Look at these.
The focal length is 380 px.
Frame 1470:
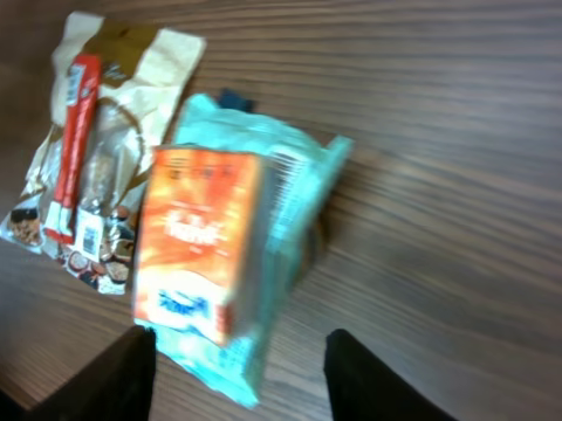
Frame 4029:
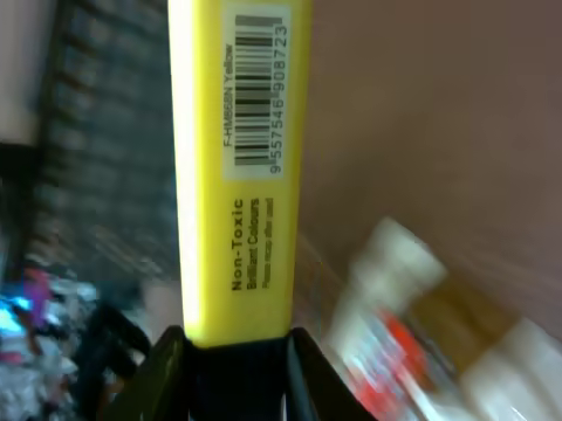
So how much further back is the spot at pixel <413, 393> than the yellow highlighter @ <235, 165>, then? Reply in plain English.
With the yellow highlighter @ <235, 165> set to zero depth, the spot at pixel <413, 393> sits at 150 mm.

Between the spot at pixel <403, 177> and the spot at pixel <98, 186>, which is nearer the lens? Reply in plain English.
Of the spot at pixel <98, 186> and the spot at pixel <403, 177>, the one in front from the camera's view is the spot at pixel <403, 177>.

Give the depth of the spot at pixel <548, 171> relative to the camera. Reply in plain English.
Along the camera's viewing axis, the spot at pixel <548, 171> is 217 mm out.

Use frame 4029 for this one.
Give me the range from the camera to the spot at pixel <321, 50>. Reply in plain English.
By my estimate, the spot at pixel <321, 50> is 433 mm from the camera.

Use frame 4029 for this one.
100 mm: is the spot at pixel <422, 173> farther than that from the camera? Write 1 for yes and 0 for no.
1

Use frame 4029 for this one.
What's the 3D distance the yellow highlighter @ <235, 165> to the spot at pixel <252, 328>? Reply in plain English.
The Euclidean distance from the yellow highlighter @ <235, 165> to the spot at pixel <252, 328> measures 35 mm.

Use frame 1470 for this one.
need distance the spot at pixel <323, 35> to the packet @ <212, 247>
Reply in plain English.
The actual distance between the spot at pixel <323, 35> and the packet @ <212, 247> is close to 180 mm.

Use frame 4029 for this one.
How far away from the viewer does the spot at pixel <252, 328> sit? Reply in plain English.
From where the picture was taken, the spot at pixel <252, 328> is about 81 mm away.

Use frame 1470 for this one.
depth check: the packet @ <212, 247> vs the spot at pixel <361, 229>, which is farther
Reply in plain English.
In terms of distance to the camera, between the packet @ <212, 247> and the spot at pixel <361, 229> the larger belongs to the spot at pixel <361, 229>.

